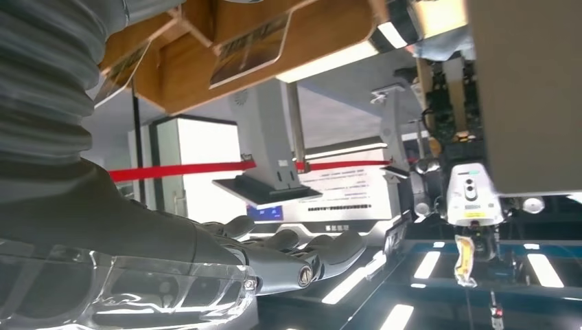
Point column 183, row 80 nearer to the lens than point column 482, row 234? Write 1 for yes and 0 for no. 1
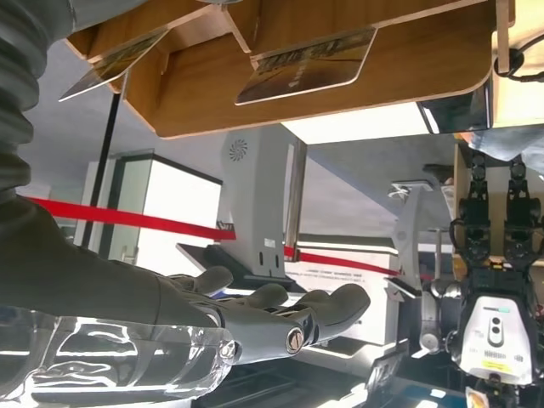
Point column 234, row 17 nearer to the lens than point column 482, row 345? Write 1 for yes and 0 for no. 1
